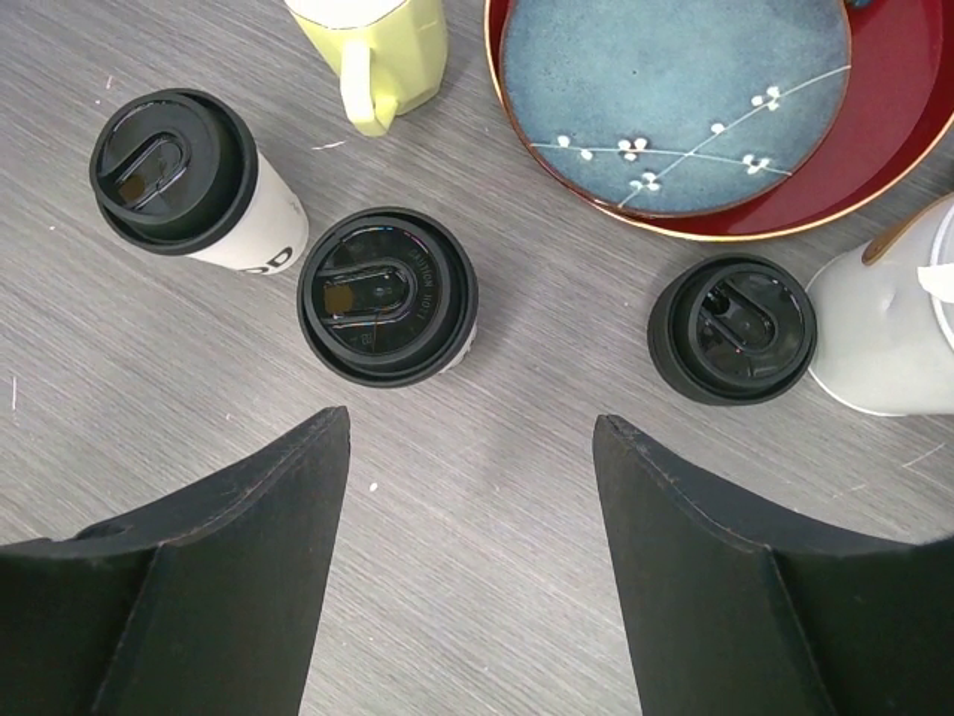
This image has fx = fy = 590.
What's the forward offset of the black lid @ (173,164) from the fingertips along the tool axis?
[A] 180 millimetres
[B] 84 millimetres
A
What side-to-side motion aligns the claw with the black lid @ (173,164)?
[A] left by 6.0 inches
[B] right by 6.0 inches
A
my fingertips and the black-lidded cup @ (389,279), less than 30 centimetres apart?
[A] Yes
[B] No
A
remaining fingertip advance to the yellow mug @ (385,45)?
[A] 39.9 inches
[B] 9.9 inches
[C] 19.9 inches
B
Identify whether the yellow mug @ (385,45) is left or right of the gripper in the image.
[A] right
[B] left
B
